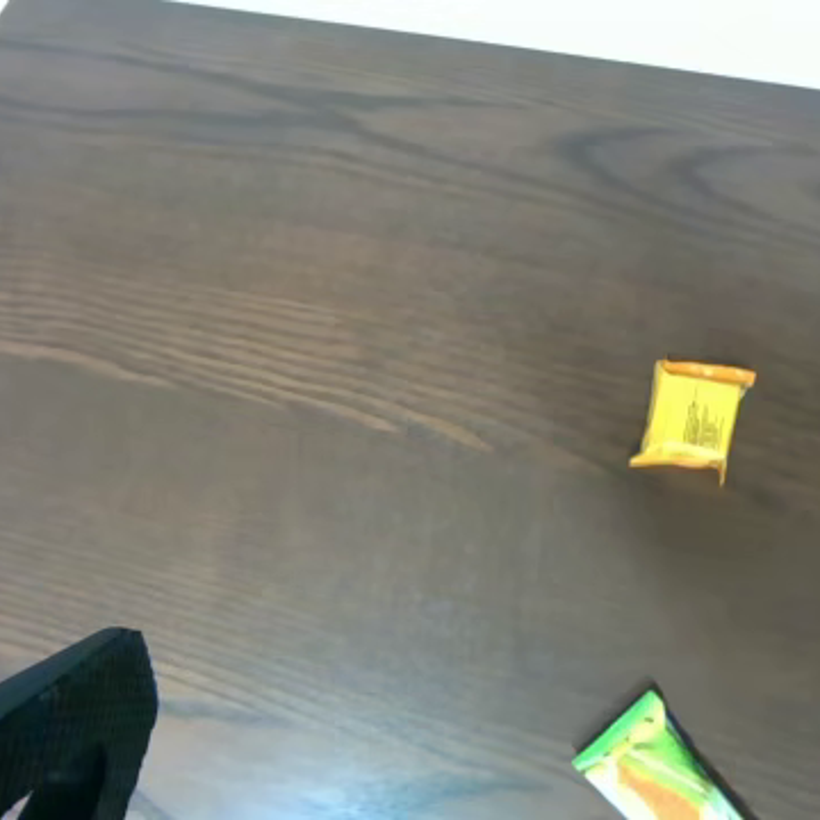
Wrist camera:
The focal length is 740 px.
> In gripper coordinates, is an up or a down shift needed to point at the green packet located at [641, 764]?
Down.
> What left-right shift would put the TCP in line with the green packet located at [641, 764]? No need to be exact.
Right: 8 centimeters.
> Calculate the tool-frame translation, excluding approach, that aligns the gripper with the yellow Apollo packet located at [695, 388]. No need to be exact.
Right: 13 centimeters, down: 12 centimeters.
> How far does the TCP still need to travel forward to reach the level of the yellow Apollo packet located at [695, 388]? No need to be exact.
Approx. 35 centimeters.
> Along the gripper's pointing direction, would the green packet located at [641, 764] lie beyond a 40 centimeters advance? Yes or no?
No.
